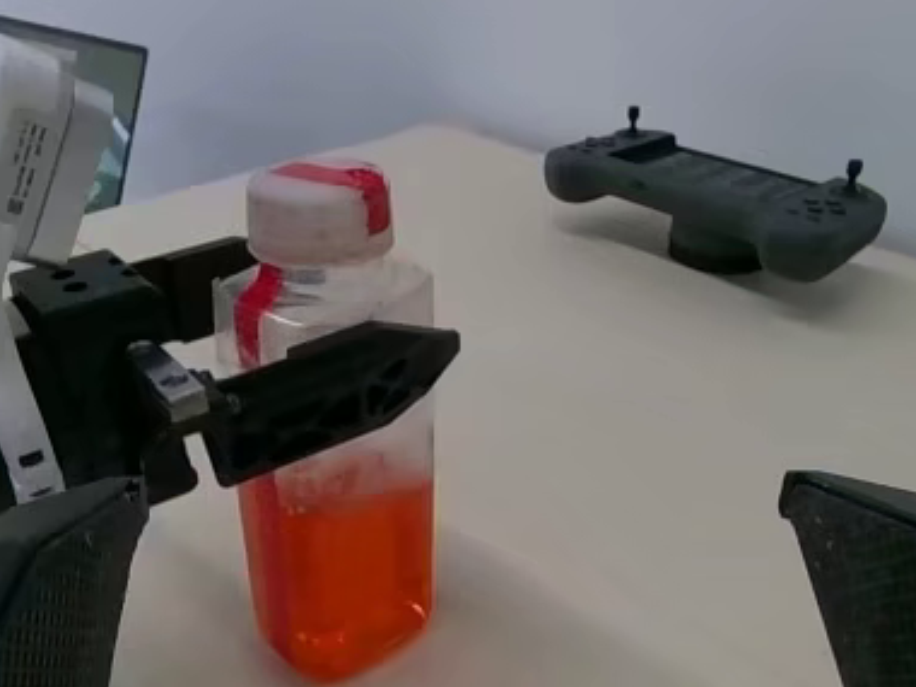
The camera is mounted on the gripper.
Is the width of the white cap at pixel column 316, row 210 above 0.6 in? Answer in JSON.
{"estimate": true}
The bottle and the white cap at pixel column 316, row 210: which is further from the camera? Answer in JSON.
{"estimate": "bottle"}
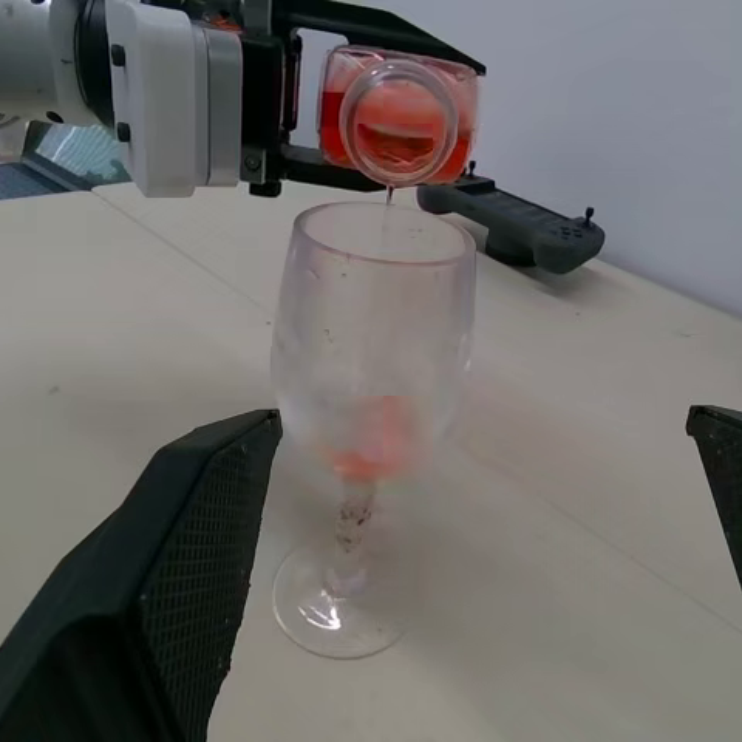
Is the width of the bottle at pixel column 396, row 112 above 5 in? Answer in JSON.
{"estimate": false}
